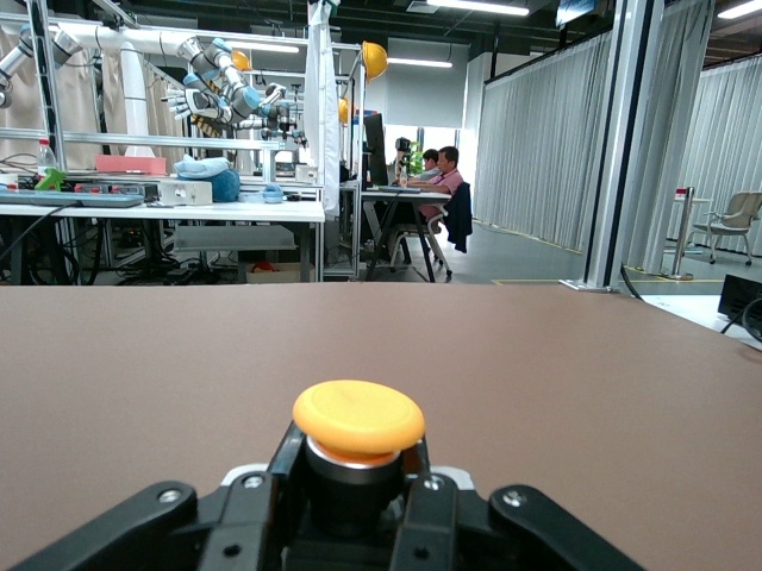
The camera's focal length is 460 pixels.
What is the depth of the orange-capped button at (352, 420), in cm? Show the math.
Actual span ≈ 3.7 cm
Edge pixels: (295, 416), (424, 425)
Span in pixels = √((424 − 295)² + (425 − 416)²) = 129 px
Depth = focal length × actual span ÷ span in pixels = 460 × 3.7 ÷ 129 = 13.2 cm
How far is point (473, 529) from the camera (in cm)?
10.6
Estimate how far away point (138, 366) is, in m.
0.34
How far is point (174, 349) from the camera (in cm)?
37.8
